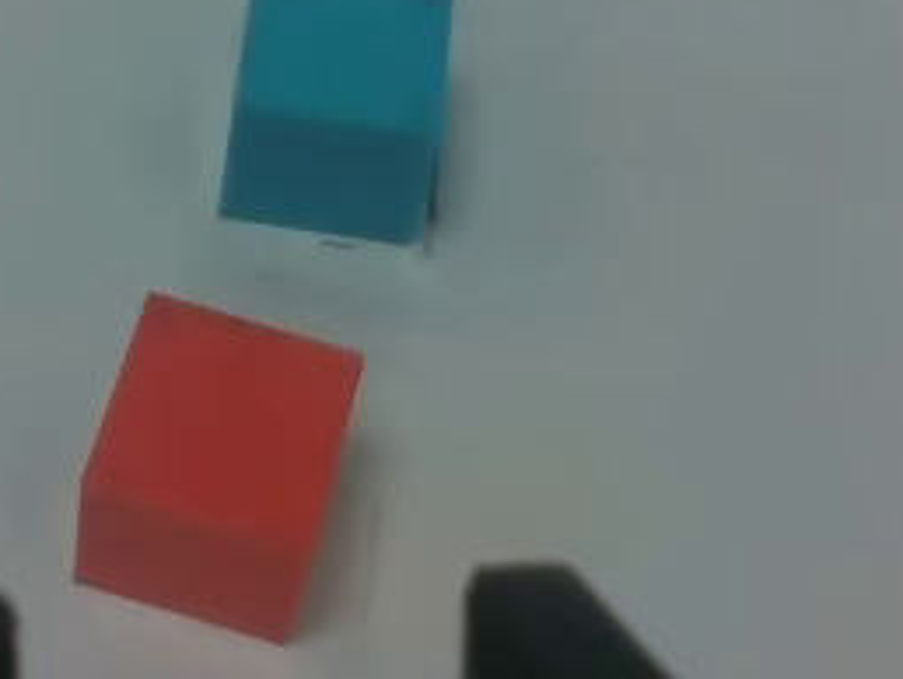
- Please work out how wide the red cube @ <208, 481> is.
(a) 4.1 cm
(b) 0.9 cm
(c) 1.9 cm
(d) 0.4 cm
- a
- Could you estimate how far the red cube @ <208, 481> is from the camera?
(a) 19.8 cm
(b) 36.1 cm
- b
